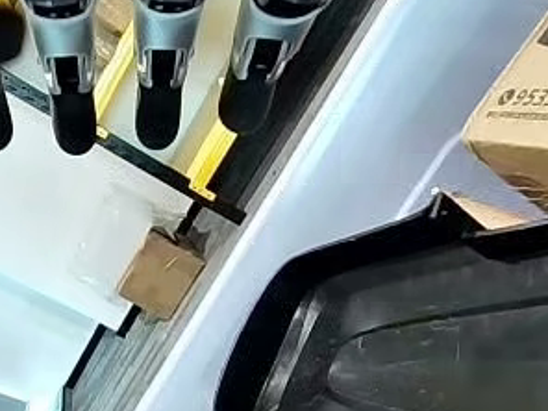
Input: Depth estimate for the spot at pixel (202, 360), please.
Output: 45.4 cm
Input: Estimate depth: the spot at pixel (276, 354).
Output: 44.5 cm
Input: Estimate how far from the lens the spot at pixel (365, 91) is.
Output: 45.8 cm
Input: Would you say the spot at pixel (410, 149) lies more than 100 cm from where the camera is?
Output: No
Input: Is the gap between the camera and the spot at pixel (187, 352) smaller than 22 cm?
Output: No
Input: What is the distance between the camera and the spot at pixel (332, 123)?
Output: 45.5 cm
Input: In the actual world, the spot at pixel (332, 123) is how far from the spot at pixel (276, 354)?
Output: 17.6 cm
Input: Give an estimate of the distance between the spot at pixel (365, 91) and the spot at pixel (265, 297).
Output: 16.6 cm
